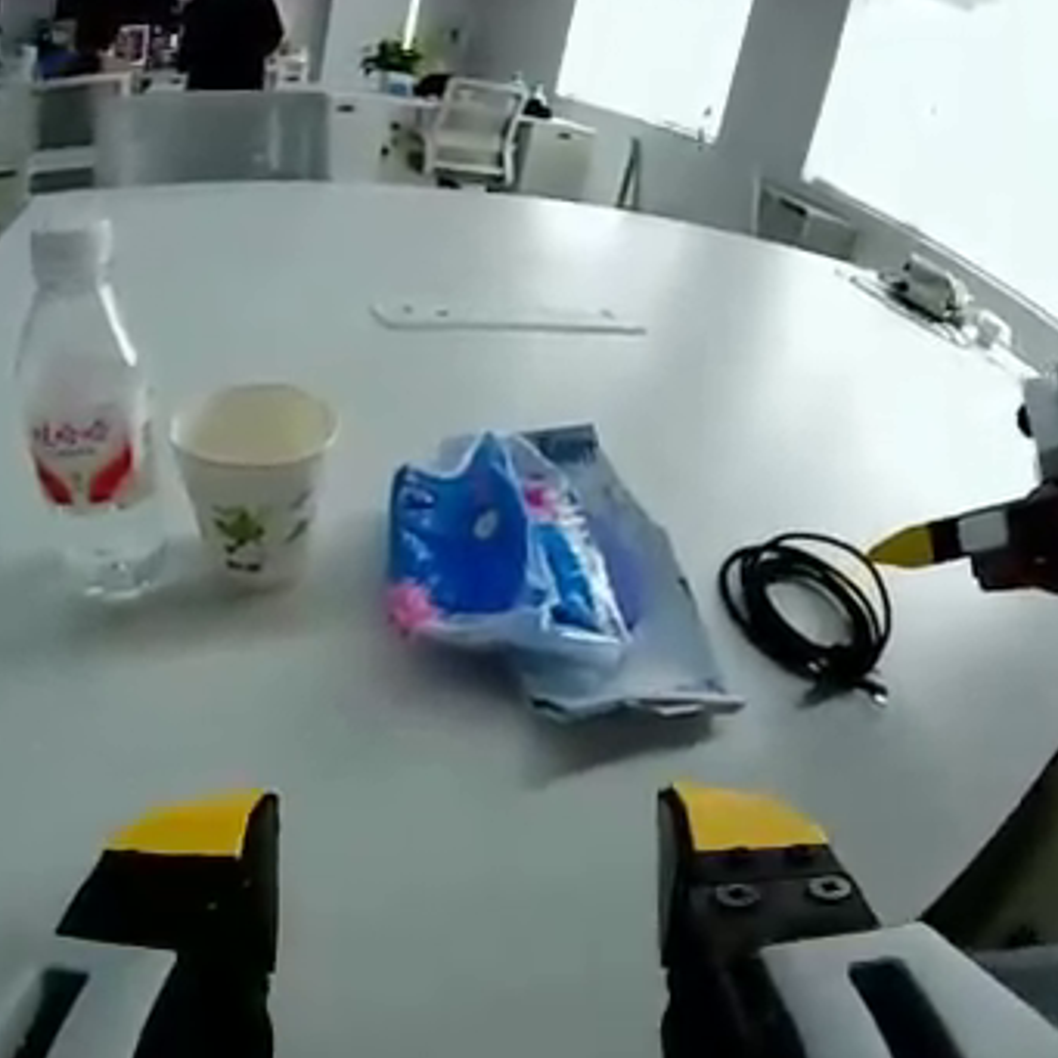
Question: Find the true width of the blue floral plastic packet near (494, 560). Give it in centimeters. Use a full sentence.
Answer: The width across the blue floral plastic packet near (494, 560) works out to 10.9 cm.

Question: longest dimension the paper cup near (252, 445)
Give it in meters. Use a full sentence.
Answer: The longest side of the paper cup near (252, 445) is approximately 0.093 m.

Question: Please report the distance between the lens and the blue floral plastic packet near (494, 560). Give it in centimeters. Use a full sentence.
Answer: Along the camera's viewing axis, the blue floral plastic packet near (494, 560) is 30.8 cm out.

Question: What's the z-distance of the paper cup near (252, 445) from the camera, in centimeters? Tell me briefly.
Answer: The depth of the paper cup near (252, 445) is 30.2 cm.

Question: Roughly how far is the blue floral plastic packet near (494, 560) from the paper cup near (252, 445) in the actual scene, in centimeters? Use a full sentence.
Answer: The blue floral plastic packet near (494, 560) and the paper cup near (252, 445) sit about 12.8 cm from each other.

